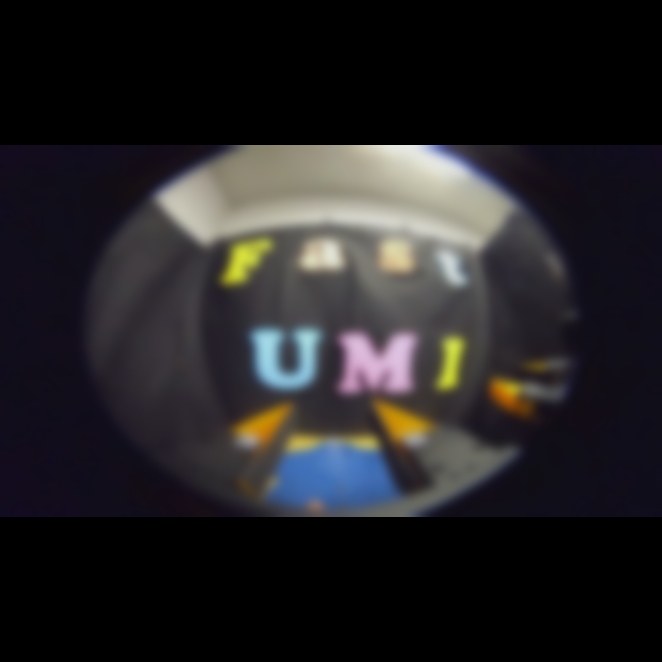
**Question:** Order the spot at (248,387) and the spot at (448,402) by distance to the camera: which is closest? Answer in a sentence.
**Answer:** Depth-wise, of the spot at (248,387) and the spot at (448,402), the nearer is the spot at (448,402).

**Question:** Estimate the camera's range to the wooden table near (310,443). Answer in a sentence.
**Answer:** The picture puts the wooden table near (310,443) at a depth of 66.1 centimetres.

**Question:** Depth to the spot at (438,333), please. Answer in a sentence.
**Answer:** In this image, the depth of the spot at (438,333) is roughly 65.7 centimetres.

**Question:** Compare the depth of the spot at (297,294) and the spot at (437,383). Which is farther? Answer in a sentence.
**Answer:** Out of the spot at (297,294) and the spot at (437,383), the one further from the camera is the spot at (297,294).

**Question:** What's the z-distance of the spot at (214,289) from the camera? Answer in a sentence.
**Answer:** The spot at (214,289) appears at a camera distance of 80.9 centimetres.

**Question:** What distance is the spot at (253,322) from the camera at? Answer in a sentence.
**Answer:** The spot at (253,322) is at a depth of 78.3 centimetres.

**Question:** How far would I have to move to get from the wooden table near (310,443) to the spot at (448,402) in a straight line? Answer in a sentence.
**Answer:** The spot at (448,402) lies at a distance from the wooden table near (310,443) of about 71.8 centimetres.

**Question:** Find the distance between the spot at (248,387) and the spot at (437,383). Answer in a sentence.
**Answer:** The spot at (248,387) and the spot at (437,383) sit about 94.1 centimetres from each other.

